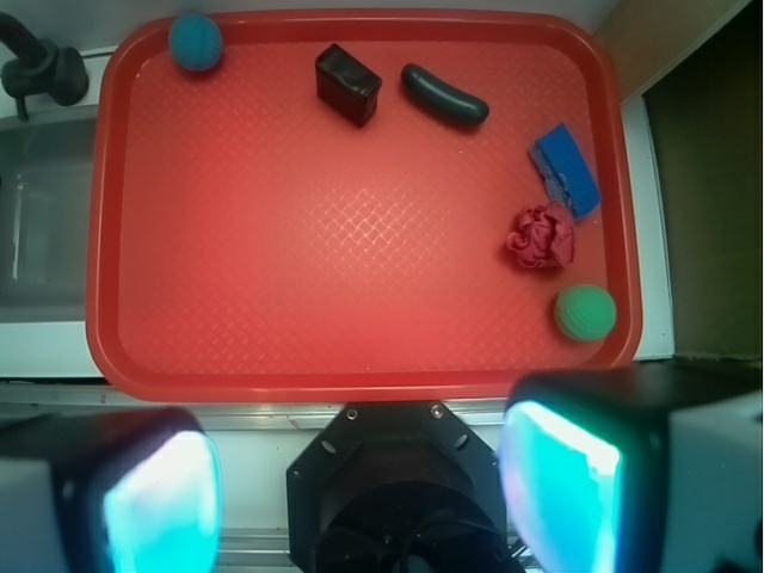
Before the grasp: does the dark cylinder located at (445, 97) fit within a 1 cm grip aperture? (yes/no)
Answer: no
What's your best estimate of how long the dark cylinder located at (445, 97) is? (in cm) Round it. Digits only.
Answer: 7
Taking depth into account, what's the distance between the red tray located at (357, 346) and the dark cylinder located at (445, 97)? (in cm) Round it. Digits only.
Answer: 20
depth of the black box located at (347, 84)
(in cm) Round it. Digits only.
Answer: 28
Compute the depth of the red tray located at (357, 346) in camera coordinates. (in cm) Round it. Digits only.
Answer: 30
